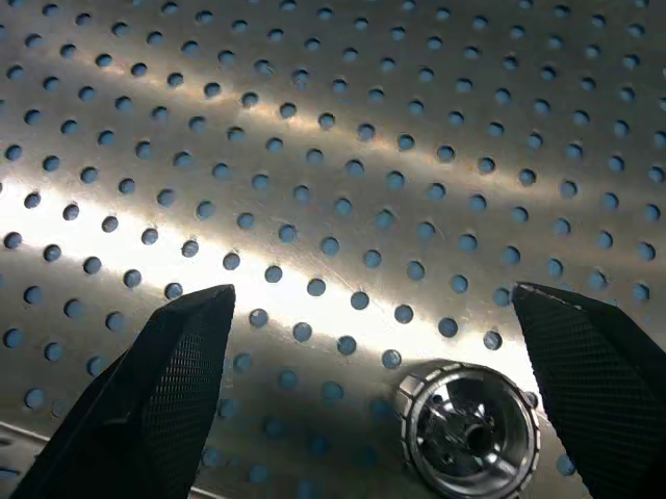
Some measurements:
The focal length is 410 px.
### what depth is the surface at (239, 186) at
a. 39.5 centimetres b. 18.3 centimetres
b

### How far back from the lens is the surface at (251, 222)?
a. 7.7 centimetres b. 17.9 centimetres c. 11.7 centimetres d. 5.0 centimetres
b

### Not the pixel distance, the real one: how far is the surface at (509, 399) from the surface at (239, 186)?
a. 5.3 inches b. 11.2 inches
a

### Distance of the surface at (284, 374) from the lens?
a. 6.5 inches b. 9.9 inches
a

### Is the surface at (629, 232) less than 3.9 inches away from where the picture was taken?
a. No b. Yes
a

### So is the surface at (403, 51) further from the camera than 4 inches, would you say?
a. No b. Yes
b

